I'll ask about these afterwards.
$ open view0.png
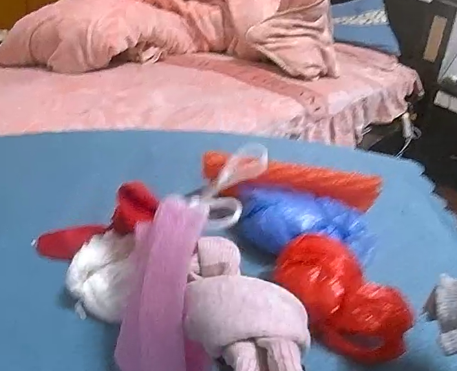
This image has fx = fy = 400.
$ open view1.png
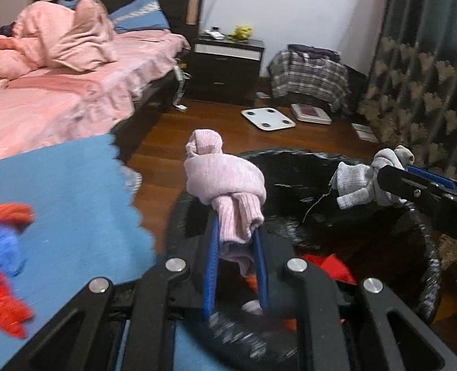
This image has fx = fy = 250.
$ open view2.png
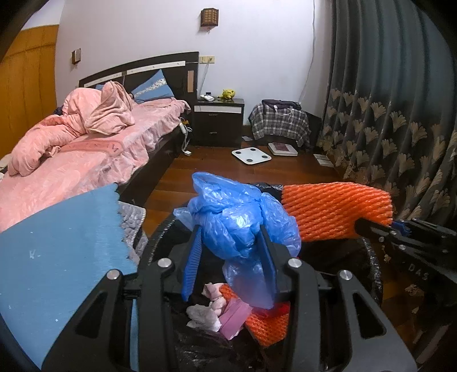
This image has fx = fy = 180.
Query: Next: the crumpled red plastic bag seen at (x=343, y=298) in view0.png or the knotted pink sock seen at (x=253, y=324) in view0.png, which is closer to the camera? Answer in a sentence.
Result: The nearer one is the knotted pink sock.
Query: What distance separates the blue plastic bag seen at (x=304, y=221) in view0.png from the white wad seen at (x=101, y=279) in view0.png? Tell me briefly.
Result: Roughly 131 mm in a straight line.
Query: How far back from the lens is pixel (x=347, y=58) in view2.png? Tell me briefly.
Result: Roughly 969 mm from the viewpoint.
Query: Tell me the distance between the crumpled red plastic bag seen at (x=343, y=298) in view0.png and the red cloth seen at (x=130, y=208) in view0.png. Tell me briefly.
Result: Approximately 118 mm.
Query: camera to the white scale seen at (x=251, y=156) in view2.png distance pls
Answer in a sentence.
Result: I'd say 1606 mm.
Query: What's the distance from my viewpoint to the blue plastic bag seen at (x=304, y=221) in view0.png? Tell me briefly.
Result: Maybe 253 mm.
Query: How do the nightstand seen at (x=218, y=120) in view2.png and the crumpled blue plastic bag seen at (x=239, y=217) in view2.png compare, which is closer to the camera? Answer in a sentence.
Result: The crumpled blue plastic bag is closest.
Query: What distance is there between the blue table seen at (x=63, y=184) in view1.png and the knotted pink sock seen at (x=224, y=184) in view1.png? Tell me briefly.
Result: About 290 mm, straight-line.
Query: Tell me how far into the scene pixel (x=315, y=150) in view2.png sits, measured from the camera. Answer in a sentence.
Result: The camera is 1829 mm from pixel (x=315, y=150) in view2.png.
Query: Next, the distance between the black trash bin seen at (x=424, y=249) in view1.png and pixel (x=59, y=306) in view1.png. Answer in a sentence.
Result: They're about 407 mm apart.
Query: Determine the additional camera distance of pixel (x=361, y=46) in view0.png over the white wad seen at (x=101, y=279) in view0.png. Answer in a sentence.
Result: Depth difference is 1627 mm.
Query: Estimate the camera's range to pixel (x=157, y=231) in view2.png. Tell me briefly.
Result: 235 mm or so.
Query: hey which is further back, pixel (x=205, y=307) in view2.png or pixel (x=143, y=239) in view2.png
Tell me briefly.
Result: Pixel (x=143, y=239) in view2.png, I'd say.
